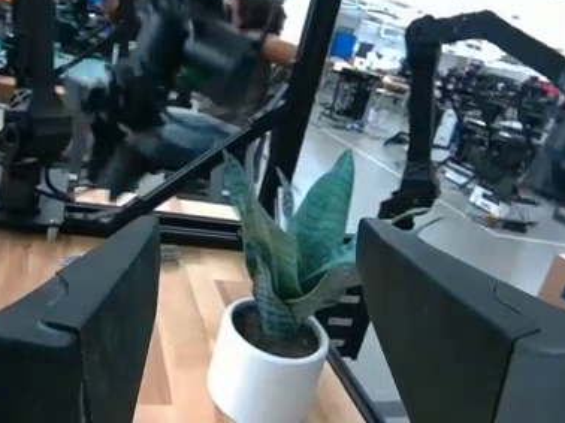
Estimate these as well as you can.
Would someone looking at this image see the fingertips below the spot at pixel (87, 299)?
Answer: no
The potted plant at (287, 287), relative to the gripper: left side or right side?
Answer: right
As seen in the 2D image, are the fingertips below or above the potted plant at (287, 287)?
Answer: above
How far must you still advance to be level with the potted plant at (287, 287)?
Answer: 24.6 cm
